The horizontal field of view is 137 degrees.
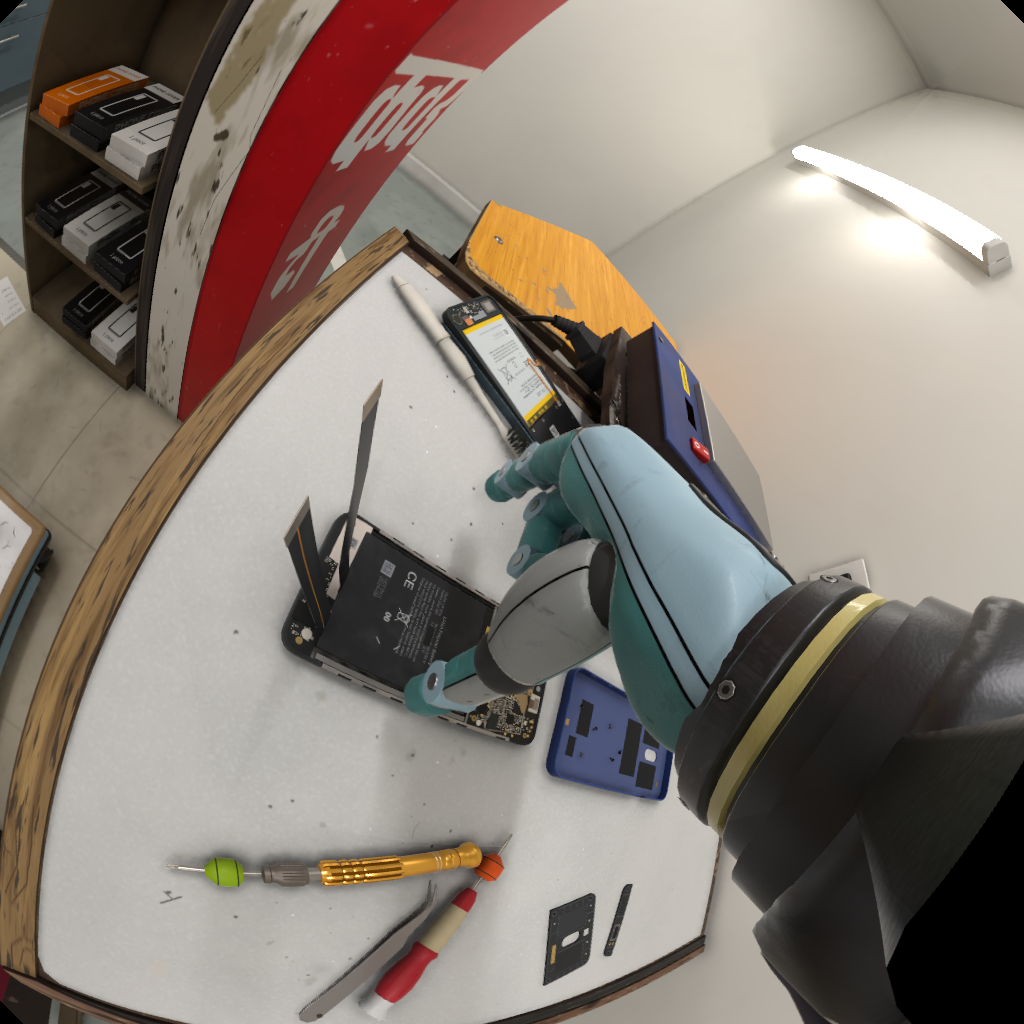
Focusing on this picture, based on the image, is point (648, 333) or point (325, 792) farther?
point (648, 333)

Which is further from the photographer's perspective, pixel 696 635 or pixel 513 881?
pixel 513 881

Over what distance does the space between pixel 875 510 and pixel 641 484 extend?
1.901 feet

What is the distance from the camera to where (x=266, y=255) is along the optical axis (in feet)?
1.362

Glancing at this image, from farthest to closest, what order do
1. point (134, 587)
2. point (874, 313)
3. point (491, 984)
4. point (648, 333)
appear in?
point (874, 313) → point (648, 333) → point (491, 984) → point (134, 587)

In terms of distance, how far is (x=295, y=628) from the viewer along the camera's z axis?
0.161 m

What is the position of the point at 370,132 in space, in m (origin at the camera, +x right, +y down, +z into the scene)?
(-0.159, -0.427, 0.327)

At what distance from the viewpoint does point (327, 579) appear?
17.8 cm

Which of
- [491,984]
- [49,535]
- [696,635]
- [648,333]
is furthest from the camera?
[49,535]

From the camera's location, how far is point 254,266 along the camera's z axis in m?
0.429

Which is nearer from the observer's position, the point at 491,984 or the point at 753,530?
the point at 491,984

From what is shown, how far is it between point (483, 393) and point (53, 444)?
0.954 m

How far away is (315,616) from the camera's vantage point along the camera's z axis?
144 mm

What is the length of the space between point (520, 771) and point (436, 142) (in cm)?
237.3

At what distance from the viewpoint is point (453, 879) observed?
16.5 centimetres

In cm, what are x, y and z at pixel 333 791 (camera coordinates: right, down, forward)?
(-7.8, 12.3, 14.8)

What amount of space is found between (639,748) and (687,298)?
4.046 feet

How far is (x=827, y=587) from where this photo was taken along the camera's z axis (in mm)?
61

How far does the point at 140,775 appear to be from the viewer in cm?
9.5

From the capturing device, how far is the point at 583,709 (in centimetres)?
27.1

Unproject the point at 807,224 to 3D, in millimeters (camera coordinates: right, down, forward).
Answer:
(858, -835, 828)

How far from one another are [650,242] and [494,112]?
972 millimetres

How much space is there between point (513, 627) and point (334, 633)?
0.103 metres
